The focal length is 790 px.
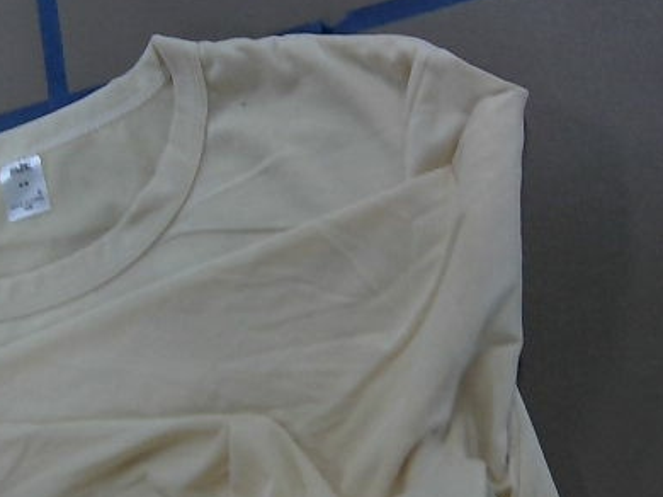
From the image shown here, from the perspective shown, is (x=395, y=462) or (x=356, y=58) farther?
(x=356, y=58)

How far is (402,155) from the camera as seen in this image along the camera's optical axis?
0.312m

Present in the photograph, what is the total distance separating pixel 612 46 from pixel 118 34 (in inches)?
8.50

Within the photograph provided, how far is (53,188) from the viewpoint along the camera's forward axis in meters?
0.352

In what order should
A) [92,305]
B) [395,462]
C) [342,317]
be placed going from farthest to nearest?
[92,305] > [342,317] > [395,462]

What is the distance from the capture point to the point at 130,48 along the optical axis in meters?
0.355

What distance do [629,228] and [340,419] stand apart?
5.14 inches

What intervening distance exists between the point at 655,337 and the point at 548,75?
0.351 ft

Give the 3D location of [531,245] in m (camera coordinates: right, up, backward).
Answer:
(0.076, 0.001, -0.295)

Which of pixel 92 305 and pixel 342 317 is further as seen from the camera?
pixel 92 305

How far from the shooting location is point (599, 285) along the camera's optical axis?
0.287 m

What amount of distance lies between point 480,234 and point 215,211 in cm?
11.4

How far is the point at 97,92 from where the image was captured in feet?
1.153

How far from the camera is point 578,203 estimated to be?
0.957ft

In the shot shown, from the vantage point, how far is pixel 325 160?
323 millimetres

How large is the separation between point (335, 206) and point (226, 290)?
0.056 metres

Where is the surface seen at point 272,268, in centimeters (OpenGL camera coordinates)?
(-2.4, -0.8, -32.3)

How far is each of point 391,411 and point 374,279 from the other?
51mm

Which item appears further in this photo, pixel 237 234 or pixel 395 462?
pixel 237 234

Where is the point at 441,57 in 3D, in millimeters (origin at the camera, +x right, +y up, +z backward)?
(44, 77, -308)

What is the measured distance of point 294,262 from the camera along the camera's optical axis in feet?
1.054

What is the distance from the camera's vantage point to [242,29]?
341mm

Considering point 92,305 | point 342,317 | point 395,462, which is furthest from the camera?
point 92,305
